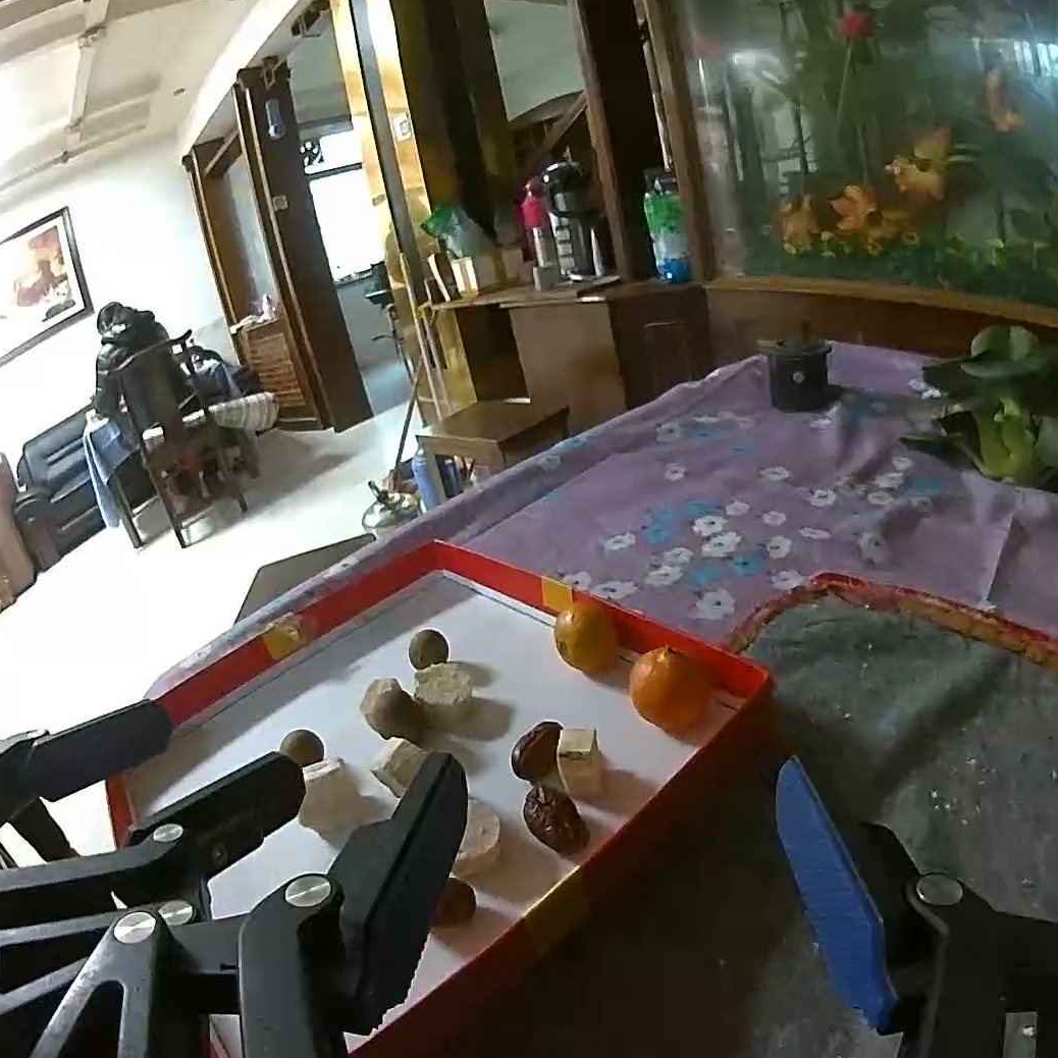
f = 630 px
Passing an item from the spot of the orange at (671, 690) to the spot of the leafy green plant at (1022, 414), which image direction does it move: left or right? right
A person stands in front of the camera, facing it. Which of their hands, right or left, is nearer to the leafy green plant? left
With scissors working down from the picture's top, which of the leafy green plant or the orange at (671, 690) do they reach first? the leafy green plant
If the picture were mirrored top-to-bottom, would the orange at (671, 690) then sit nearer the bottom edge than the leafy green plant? no
